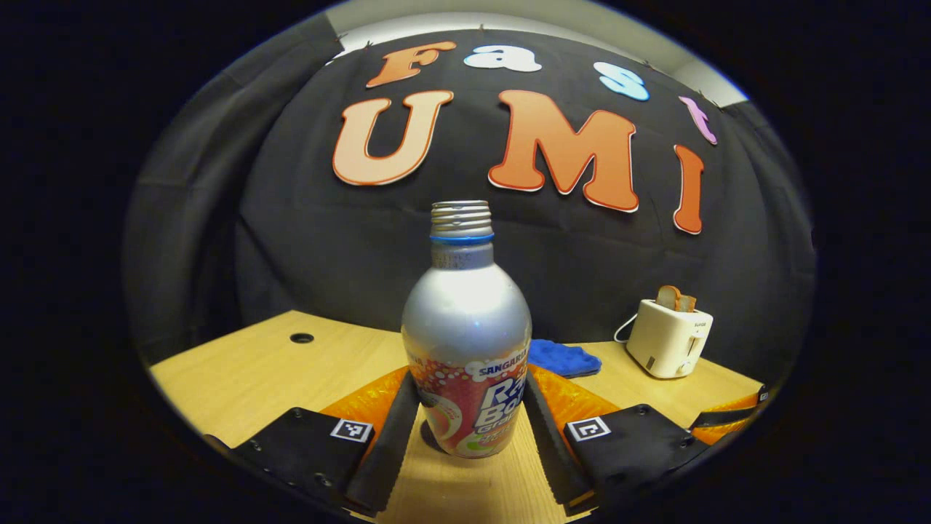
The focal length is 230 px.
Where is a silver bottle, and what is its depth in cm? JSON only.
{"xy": [465, 327], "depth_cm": 8.4}
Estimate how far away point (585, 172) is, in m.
0.415
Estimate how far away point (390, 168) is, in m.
0.439
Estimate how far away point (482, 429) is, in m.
0.102
